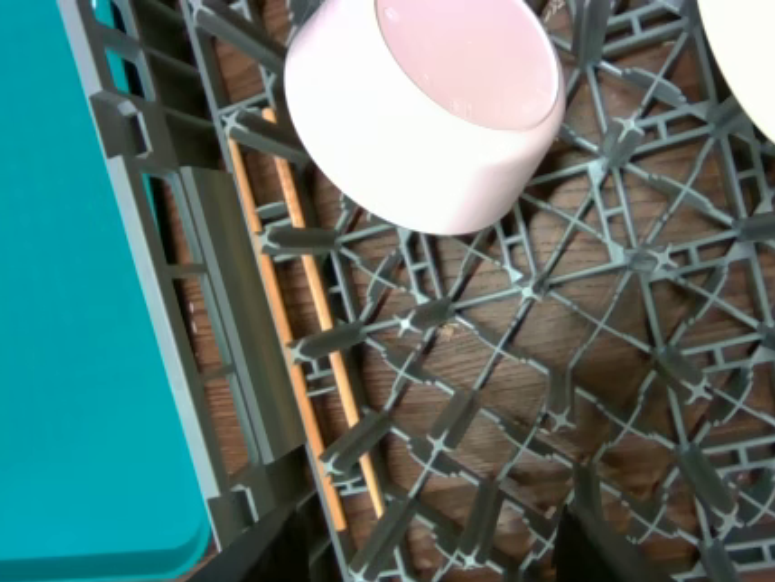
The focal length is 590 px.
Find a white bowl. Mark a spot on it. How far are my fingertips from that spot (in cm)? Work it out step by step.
Where the fingertips would meet: pixel (429, 538), depth: about 9.5 cm
White bowl: pixel (425, 80), depth: about 20.8 cm
Forward = object depth - fingertip depth = 20.8 - 9.5 = 11.3 cm
Right of the fingertips: about -0.2 cm
Down from the fingertips: about -12.1 cm
Straight-line distance = sqrt(forward^2 + right^2 + down^2) = sqrt(11.3^2 + (-0.2)^2 + (-12.1)^2) = 16.6 cm
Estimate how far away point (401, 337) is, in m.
0.34
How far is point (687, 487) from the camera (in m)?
0.31
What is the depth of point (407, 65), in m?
0.21
